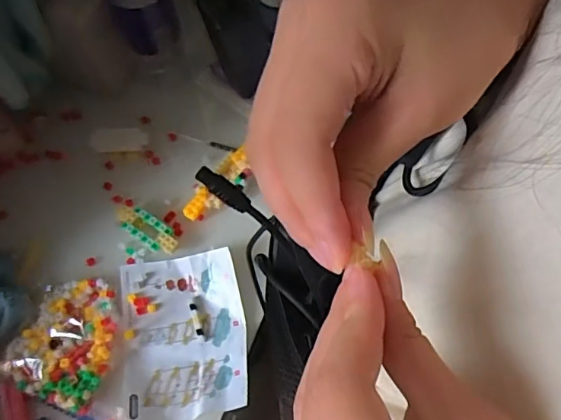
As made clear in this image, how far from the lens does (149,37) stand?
568 millimetres

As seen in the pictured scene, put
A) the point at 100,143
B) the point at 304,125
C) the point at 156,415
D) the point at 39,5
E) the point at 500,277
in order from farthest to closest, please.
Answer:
the point at 100,143, the point at 39,5, the point at 156,415, the point at 500,277, the point at 304,125

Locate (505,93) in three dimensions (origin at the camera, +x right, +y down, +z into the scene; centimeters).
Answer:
(9.4, -4.8, 21.4)

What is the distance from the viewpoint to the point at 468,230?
0.22 meters

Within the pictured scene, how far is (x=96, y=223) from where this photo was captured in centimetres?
57.8

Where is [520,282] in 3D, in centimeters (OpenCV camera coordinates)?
(9.0, 2.7, 18.7)

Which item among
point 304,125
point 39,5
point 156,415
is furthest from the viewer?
point 39,5

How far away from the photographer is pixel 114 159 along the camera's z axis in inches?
23.52

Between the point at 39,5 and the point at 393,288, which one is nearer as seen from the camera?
the point at 393,288

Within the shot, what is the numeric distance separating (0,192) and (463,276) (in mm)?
523

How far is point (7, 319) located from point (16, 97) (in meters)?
0.22

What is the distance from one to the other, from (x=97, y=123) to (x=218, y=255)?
0.22 metres

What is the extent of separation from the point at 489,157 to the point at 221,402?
358mm

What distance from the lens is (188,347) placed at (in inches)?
20.30

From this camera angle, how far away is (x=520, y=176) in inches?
7.66

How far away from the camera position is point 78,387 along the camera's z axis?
0.48 metres

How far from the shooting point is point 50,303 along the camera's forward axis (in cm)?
51.2

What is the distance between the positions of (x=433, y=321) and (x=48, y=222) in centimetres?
47.2

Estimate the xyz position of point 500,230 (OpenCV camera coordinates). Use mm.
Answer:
(89, 9, 203)

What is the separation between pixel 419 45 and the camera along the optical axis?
0.558 feet

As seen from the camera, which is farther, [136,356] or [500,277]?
[136,356]

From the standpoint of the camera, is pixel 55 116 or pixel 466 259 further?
pixel 55 116

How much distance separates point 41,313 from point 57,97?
246 mm
